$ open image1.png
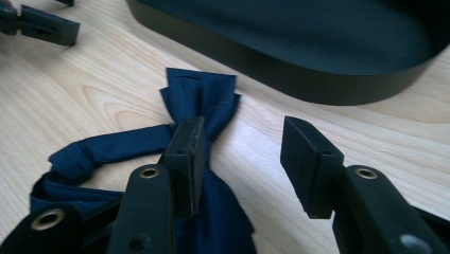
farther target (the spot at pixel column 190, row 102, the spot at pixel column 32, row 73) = the spot at pixel column 32, row 73
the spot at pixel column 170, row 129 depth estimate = 15.2 cm
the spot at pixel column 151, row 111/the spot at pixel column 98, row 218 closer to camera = the spot at pixel column 98, row 218
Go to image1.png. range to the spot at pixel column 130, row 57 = 20.1 cm
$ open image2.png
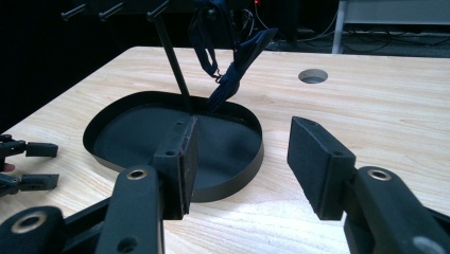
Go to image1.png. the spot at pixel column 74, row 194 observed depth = 12.0 cm
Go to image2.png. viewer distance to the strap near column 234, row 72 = 25.7 cm
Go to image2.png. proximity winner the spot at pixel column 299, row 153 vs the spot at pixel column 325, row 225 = the spot at pixel column 299, row 153
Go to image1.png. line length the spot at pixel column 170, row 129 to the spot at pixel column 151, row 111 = 2.6 cm
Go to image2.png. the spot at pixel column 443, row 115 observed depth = 29.1 cm
